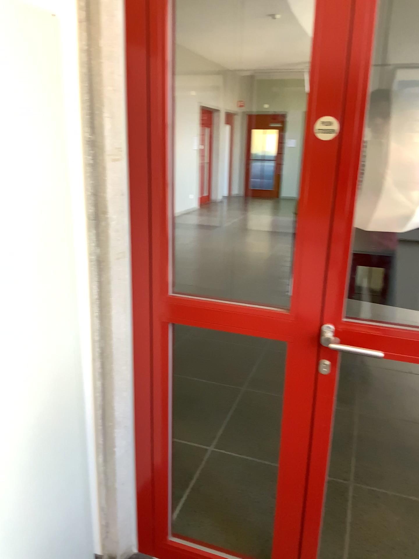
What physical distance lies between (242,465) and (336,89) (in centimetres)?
188

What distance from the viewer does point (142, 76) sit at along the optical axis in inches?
52.9

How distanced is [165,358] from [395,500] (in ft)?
4.62

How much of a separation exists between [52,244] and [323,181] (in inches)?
31.4

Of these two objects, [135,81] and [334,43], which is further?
[135,81]

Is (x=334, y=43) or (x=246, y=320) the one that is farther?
(x=246, y=320)

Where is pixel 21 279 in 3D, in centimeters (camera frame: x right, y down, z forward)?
(-51, 2, 127)

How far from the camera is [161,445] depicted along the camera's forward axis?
1.69m

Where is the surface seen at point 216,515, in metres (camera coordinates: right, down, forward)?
(0.03, 1.06, 2.04)

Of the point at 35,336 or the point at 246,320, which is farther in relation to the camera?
the point at 246,320

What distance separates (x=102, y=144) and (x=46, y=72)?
9.5 inches

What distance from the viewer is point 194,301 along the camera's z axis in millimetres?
1514

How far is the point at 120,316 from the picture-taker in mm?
1568

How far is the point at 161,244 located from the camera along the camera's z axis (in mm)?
1468

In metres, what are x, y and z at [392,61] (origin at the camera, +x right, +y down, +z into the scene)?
(0.45, -0.52, 1.14)

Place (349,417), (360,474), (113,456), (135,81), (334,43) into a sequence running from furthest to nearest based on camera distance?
(349,417) → (360,474) → (113,456) → (135,81) → (334,43)

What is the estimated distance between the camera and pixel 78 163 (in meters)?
1.37

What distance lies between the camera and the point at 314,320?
4.46ft

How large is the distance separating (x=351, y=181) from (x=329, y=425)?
1.11m

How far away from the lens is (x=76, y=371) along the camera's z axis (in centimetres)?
157

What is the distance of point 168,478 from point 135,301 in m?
1.10

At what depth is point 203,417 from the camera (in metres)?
2.78

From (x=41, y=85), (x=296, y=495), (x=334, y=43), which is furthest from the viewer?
(x=296, y=495)
